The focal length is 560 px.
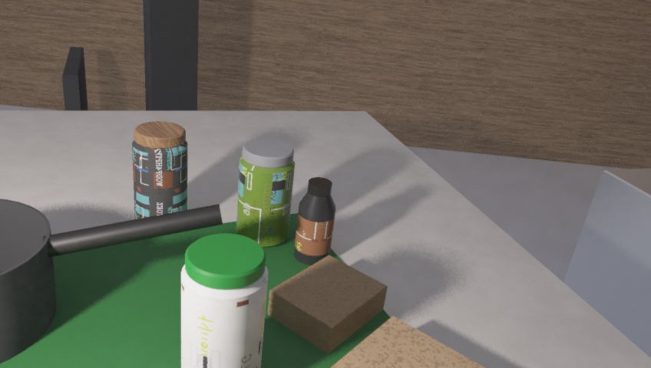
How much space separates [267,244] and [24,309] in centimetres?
30.0

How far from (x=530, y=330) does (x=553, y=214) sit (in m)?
1.99

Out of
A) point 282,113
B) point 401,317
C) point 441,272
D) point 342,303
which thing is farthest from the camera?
point 282,113

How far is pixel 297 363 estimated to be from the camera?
22.10 inches

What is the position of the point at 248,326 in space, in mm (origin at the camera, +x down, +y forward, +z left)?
(121, 472, 65)

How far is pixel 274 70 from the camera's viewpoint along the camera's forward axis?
113.14 inches

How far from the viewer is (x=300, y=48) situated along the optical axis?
282.6 cm

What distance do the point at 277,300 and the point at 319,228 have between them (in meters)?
0.12

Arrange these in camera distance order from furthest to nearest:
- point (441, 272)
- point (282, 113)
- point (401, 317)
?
point (282, 113) → point (441, 272) → point (401, 317)

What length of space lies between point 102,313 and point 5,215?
0.496 feet

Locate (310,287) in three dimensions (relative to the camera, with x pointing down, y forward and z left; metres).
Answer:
(0.115, 0.620, 0.017)

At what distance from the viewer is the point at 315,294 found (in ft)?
2.00

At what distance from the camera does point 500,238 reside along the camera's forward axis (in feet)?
2.79

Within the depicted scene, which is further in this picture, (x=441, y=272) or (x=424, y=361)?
(x=441, y=272)

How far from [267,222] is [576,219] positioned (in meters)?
2.11

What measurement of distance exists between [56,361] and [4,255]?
0.550 ft

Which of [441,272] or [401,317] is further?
[441,272]

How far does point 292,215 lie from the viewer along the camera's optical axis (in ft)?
2.74

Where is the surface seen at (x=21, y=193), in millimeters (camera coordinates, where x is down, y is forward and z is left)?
(14, 809, 441)

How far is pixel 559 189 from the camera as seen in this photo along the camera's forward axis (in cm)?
274.7

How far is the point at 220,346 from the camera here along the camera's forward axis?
0.47m

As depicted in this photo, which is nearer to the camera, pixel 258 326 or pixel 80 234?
pixel 258 326

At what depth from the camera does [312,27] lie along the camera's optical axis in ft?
9.13
